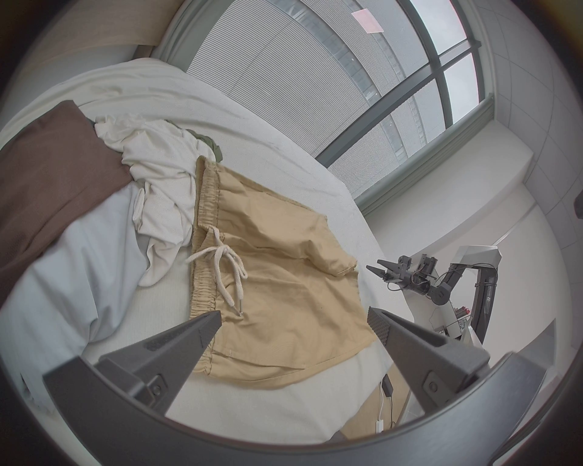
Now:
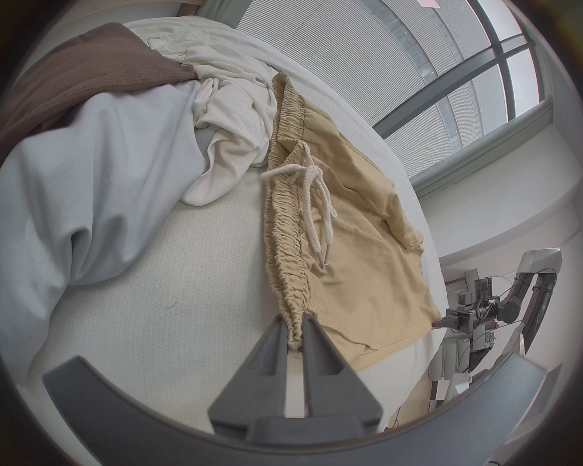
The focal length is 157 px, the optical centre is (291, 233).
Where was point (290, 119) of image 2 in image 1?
[206, 204]
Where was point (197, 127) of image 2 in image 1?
[138, 234]
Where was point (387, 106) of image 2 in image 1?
[328, 137]
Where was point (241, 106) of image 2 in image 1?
[164, 215]
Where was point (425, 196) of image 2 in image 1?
[375, 210]
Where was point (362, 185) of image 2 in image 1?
[270, 244]
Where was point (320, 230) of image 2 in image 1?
[234, 289]
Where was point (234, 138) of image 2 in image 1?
[162, 241]
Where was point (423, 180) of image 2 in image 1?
[371, 196]
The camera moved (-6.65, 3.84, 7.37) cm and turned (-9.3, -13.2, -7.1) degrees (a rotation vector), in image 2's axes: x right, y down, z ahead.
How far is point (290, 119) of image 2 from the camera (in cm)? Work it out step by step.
In image 1: (206, 204)
Lens distortion: too large to triangulate
Depth ≈ 15.2 cm
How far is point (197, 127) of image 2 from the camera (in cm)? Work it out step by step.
In image 1: (138, 234)
Lens distortion: too large to triangulate
Depth ≈ 9.4 cm
